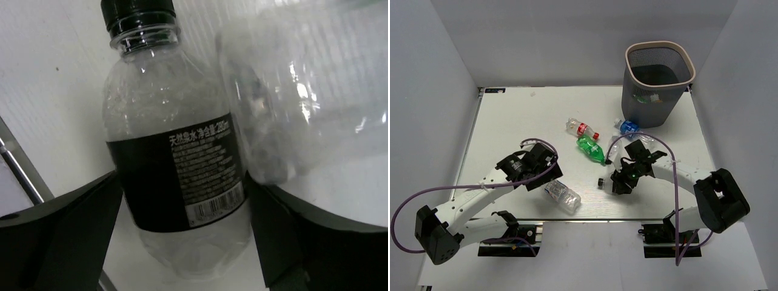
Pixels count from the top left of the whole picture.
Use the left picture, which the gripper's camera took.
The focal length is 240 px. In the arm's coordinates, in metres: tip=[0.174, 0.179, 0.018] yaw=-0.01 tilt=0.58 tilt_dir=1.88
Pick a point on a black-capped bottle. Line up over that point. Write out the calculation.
Black-capped bottle: at (176, 164)
Spot straight below the gripper: (184, 175)
Gap right in the image ≈ 0.008 m, ignoring height (the point only appears left of the landing spot because of the viewpoint)
Gap up in the image ≈ 0.028 m
Image right, in the arm's axes = (cos(yaw), sin(yaw)) = (cos(-0.01), sin(-0.01)) = (1.000, -0.010)
Image up, in the arm's axes = (-sin(yaw), cos(yaw)) = (0.010, 1.000)
Move = gap right · image right + gap up · image up = 0.008 · (1.000, -0.010) + 0.028 · (0.010, 1.000) = (0.008, 0.028) m
New position = tip + move = (0.174, 0.179) + (0.008, 0.028) = (0.182, 0.207) m
Distance to move = √(0.008² + 0.028²) = 0.029 m
Lined up already (within 0.02 m)? 0.029 ≥ 0.02, so no
